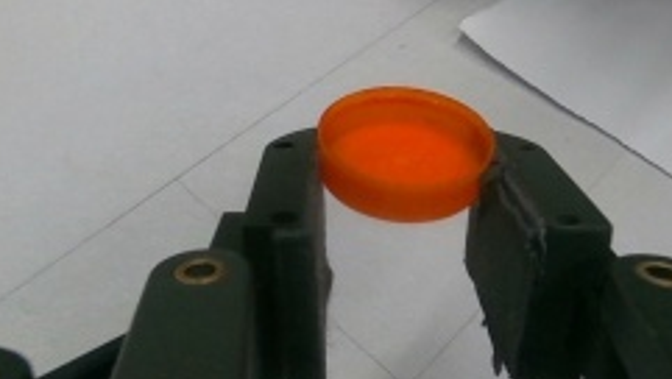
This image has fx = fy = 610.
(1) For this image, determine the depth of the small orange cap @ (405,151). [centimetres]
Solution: 11.0
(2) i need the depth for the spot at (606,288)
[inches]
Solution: 3.1
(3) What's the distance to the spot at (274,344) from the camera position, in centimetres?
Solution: 8.6
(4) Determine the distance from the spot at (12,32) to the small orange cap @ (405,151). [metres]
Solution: 0.177
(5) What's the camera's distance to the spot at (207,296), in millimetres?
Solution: 73
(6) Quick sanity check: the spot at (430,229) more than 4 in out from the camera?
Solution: Yes.
